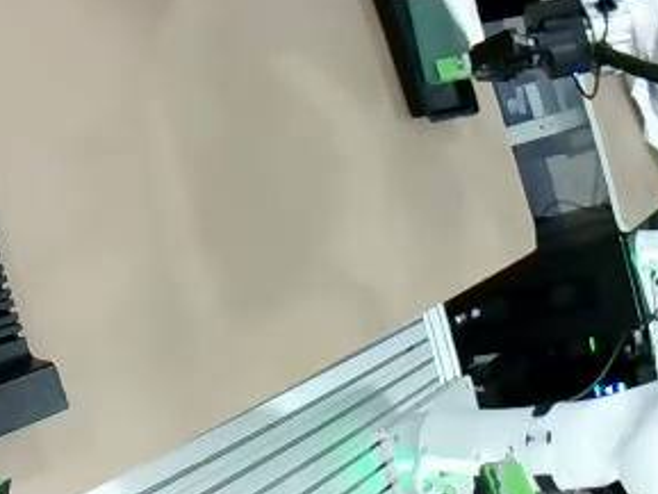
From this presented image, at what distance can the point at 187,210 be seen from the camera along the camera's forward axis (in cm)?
65.1

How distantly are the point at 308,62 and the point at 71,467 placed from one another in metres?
0.475

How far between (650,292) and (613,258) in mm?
135

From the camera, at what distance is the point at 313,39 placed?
2.748 ft

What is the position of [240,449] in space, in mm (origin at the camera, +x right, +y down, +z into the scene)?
(-91, 213, 847)

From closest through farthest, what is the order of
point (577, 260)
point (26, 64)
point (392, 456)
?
1. point (26, 64)
2. point (392, 456)
3. point (577, 260)

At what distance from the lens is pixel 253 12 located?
2.533ft

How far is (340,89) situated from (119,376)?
42.2 cm

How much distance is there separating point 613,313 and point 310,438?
56.10 inches

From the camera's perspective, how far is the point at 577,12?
2.910 feet

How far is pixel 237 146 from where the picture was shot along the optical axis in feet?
2.337

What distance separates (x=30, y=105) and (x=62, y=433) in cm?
22.9

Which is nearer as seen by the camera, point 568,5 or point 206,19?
point 206,19

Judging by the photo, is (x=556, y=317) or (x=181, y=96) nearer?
(x=181, y=96)

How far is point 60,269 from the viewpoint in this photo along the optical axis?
1.783 ft

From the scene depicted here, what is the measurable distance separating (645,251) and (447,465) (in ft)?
4.085

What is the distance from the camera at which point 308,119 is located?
0.800 meters

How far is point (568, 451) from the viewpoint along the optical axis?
38.65 inches

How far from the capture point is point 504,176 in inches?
44.49

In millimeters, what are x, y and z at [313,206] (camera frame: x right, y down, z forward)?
(-15, -39, 777)

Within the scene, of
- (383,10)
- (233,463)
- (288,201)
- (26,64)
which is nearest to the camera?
(26,64)

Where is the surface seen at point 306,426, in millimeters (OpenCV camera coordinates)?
(-24, 206, 934)

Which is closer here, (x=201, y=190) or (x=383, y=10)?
(x=201, y=190)
